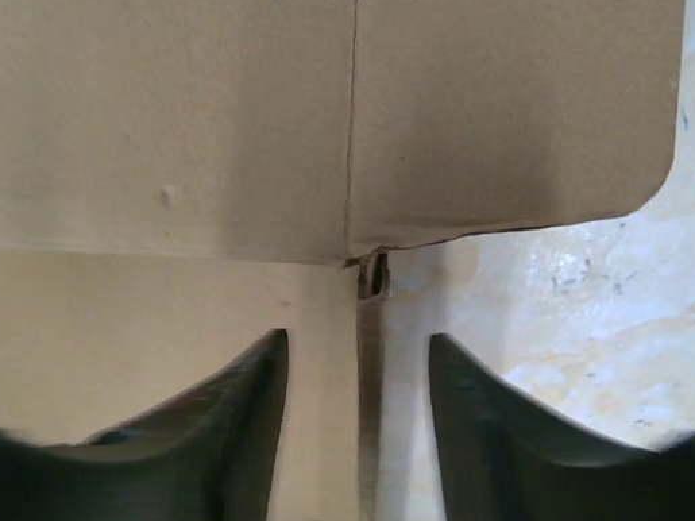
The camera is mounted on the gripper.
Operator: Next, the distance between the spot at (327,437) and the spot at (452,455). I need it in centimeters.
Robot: 9.5 cm
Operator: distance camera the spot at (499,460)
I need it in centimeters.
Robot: 7.4 cm
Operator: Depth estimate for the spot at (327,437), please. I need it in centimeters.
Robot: 19.6 cm
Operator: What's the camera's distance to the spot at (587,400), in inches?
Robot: 7.0 in
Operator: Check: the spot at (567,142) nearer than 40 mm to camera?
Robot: Nope
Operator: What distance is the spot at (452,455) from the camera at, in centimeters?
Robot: 11.0 cm
